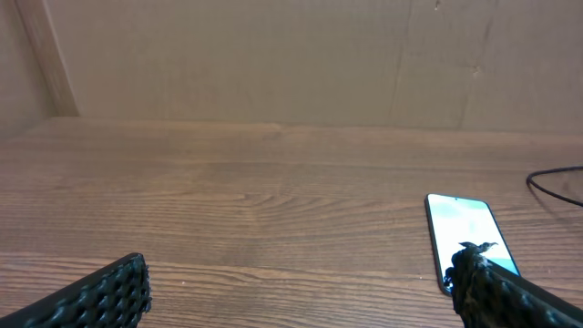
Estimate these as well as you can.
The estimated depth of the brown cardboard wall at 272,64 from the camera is 569 mm.
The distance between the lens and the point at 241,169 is 464 mm.
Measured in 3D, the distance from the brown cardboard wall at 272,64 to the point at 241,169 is 230 mm.
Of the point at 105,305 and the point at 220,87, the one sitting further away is the point at 220,87.
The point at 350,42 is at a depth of 543 mm.
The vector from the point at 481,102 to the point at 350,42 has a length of 289 mm.
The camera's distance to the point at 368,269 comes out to 300 mm.
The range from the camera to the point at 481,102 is 581 mm.
